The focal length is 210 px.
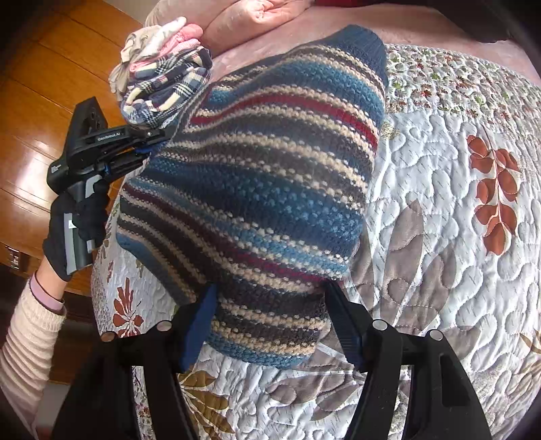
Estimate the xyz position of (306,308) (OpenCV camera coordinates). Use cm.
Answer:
(2.0, 4.3, 10.9)

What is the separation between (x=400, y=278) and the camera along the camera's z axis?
4.60 inches

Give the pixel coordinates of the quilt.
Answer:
[456, 210]

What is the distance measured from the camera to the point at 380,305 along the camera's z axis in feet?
0.386

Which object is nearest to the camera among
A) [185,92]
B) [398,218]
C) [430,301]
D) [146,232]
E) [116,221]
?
[430,301]

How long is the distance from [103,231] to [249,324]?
22.3 cm

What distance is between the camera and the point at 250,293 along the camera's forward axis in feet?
0.348

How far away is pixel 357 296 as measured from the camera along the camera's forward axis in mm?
129

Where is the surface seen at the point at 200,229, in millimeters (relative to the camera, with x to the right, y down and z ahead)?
(-44, 0, 125)

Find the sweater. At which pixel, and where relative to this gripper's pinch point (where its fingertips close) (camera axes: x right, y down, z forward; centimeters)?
[257,176], offset (-0.8, -6.4, -2.5)

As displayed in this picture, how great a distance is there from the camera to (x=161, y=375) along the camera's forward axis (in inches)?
1.87

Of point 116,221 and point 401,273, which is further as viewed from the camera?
point 116,221

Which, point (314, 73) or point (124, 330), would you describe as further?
point (124, 330)

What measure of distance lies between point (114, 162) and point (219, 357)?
0.863 feet

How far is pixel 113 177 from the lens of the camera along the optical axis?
0.214 m

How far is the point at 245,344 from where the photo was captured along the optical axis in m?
0.105

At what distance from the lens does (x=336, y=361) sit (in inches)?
4.73

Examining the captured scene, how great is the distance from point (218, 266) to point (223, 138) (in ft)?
0.268

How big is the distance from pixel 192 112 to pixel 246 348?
0.788 ft
